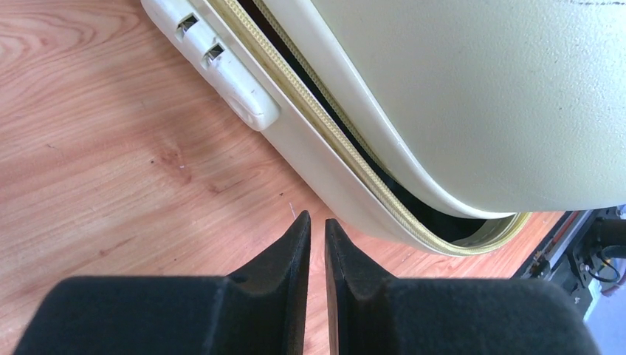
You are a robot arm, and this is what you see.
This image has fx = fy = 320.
Prompt: More than 10 in between the camera and the spot at pixel (497, 130)?
(A) Yes
(B) No
Response: (B) No

Prompt: More than 2 in between the camera and the spot at pixel (297, 15)?
(A) No
(B) Yes
Response: (B) Yes

Prompt: More than 6 in between the camera and the spot at pixel (175, 197)?
(A) Yes
(B) No
Response: (A) Yes

Prompt: More than 8 in between the camera and the spot at pixel (334, 89)?
(A) Yes
(B) No
Response: (B) No

Prompt: More than 20 in between the camera and the spot at pixel (318, 215)?
(A) Yes
(B) No
Response: (B) No

Prompt: More than 9.9 in between the camera and the spot at pixel (491, 142)?
(A) Yes
(B) No
Response: (B) No

Prompt: Say the depth of the spot at pixel (178, 237).
(A) 4 in
(B) 8 in
(C) 6 in
Response: (B) 8 in

